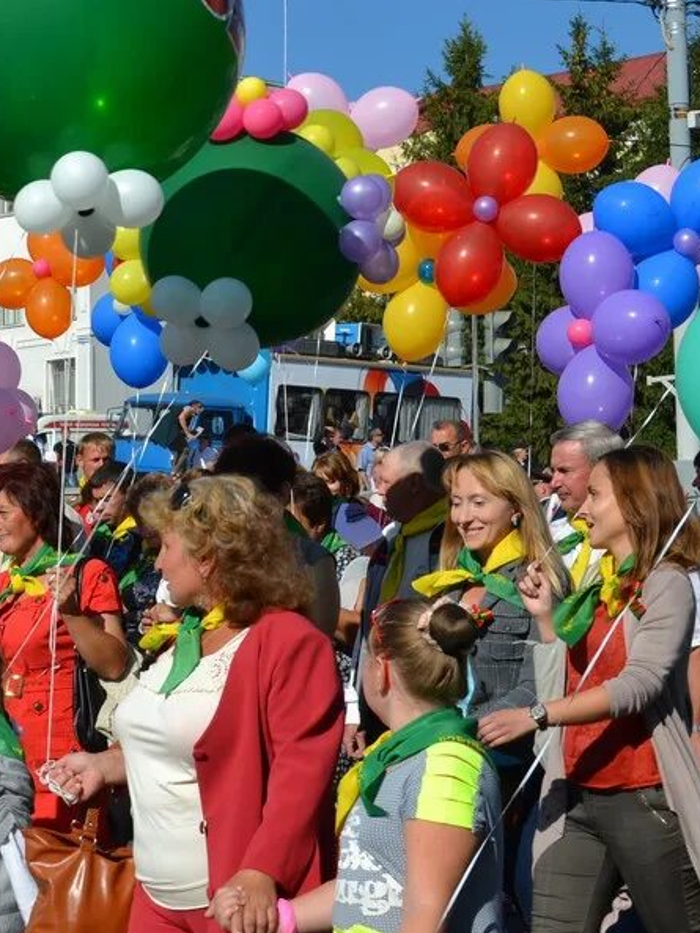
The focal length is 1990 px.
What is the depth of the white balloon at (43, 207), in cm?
616.4
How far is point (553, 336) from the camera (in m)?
9.383
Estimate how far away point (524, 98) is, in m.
10.422
